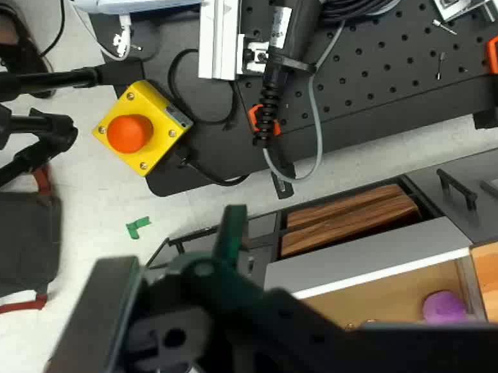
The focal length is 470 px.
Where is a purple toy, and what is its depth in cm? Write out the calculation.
Pixel: (443, 307)
Edges: (423, 309), (464, 305)
Apparent span = sqrt((464 - 423)**2 + (309 - 305)**2) = 41 px
Physical span ~ 7.1 cm
Distance from the camera = focal length * physical span / apparent span = 470 * 7.1 / 41 = 81.4 cm
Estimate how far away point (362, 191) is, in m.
1.31
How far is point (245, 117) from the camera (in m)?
0.63
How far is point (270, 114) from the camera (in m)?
0.59
